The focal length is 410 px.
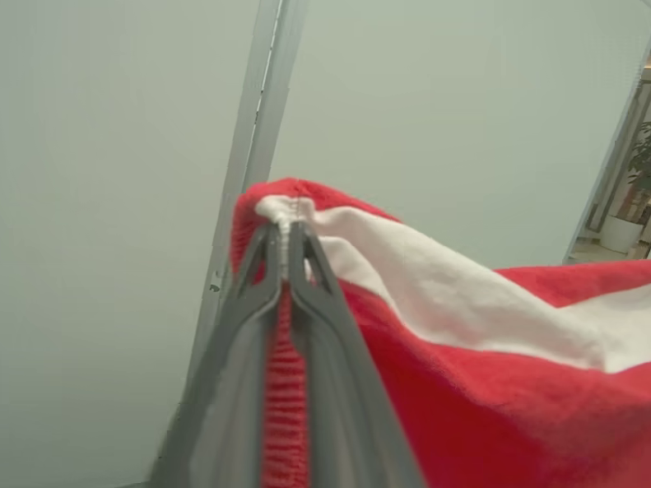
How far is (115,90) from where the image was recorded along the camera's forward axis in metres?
0.474

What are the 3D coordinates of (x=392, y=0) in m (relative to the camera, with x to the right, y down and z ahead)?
(0.113, -0.410, 0.660)

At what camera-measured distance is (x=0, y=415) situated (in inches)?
21.17

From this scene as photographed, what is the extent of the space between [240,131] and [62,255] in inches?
12.23

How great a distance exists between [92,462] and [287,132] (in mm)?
644

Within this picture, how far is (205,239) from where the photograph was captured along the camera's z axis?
2.036 ft

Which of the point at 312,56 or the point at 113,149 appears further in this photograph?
the point at 312,56

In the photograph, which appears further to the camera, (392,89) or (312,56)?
(392,89)

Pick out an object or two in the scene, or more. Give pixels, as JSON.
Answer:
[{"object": "white band", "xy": [485, 293]}]

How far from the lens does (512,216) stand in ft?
3.475

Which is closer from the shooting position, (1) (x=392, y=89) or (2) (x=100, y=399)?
(2) (x=100, y=399)

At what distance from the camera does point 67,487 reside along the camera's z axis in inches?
25.16

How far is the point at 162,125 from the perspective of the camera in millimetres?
523

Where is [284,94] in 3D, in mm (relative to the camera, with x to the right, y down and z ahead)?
(-64, -236, 613)

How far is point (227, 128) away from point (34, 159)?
10.31 inches

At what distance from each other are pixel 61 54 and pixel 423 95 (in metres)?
0.611

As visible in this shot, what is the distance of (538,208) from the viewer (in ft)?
3.656

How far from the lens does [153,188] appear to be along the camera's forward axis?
1.797ft
